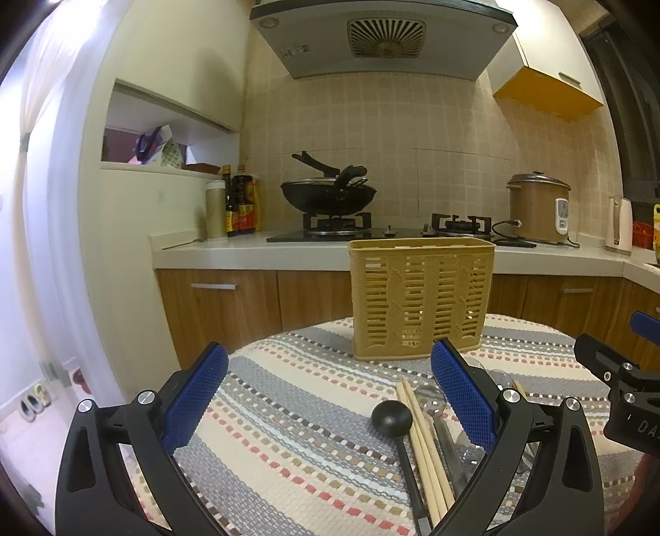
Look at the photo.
<question>I want to know how far the point at 198,129 is from the camera. I need it in centimetres. No need to be exact. Say it as you would aloud.</question>
<answer>eighty-eight centimetres</answer>
<question>Depth of the point at 177,266 from the viewer? I need it in centimetres. No need to be exact. Say it as you would aloud.</question>
<answer>fifty-nine centimetres</answer>
<question>Based on this photo, what's the distance between the point at 393,120 and the point at 177,266? I need it in centimetres. No need to be exact. Say it as you would aloud.</question>
<answer>one hundred one centimetres</answer>
<question>depth of the point at 463,129
I need it in centimetres. No need to be exact. Say it as you would aloud.</question>
<answer>eighty-nine centimetres</answer>
<question>please estimate depth for the point at 393,120
I need it in centimetres. No need to be exact. Say it as you would aloud.</question>
<answer>ninety-four centimetres</answer>
<question>For this image, determine the depth of the point at 430,215. I need it in centimetres. No need to be exact. Say it as you would aloud.</question>
<answer>one hundred one centimetres</answer>
